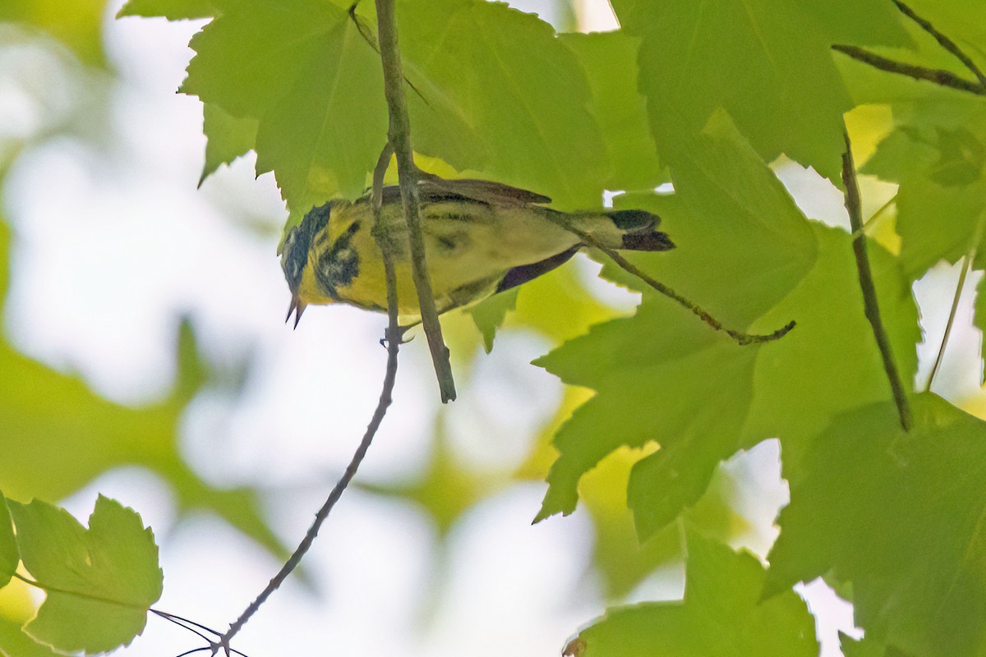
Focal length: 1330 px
which nearer the green leaf seen at (710, 365) or the spot at (850, 13):
spot at (850, 13)
viewer distance to the thin branch seen at (872, 289) (mm):
358
distance between the thin branch seen at (872, 289) and the bird seen at (455, 246) (mm):
120
